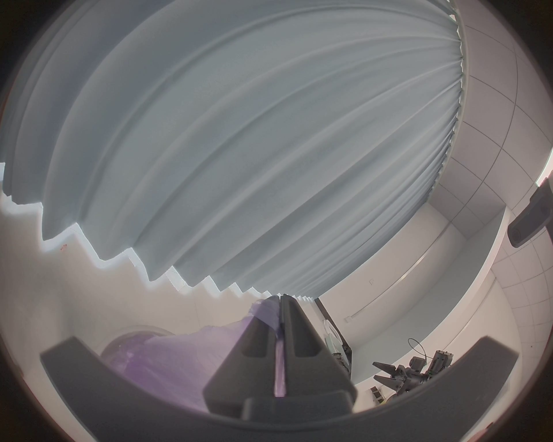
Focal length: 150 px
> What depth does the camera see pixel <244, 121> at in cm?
33.8
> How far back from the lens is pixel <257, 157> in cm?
36.1
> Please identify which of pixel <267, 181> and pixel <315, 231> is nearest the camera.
pixel <267, 181>
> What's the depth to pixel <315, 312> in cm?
194.9
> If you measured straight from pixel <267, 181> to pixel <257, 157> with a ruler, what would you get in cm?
12.4
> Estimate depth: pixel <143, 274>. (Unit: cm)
41.5
